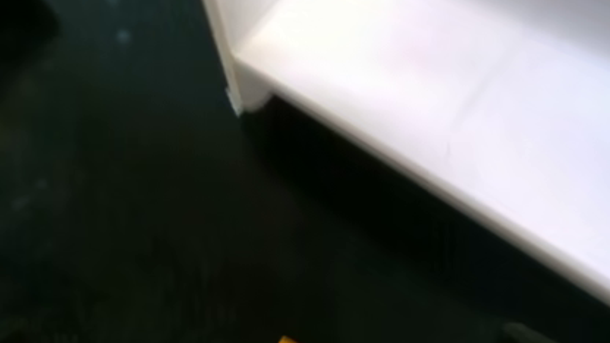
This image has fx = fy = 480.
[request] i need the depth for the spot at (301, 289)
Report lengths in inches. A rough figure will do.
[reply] 15 in
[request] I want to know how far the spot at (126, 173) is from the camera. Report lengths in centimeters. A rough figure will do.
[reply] 42 cm
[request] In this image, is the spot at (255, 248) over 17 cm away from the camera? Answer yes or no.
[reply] Yes
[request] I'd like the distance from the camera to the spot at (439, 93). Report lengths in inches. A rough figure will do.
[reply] 13 in
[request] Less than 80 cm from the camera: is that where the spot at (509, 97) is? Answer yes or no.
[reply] Yes
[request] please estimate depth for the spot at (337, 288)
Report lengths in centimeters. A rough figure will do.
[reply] 37 cm
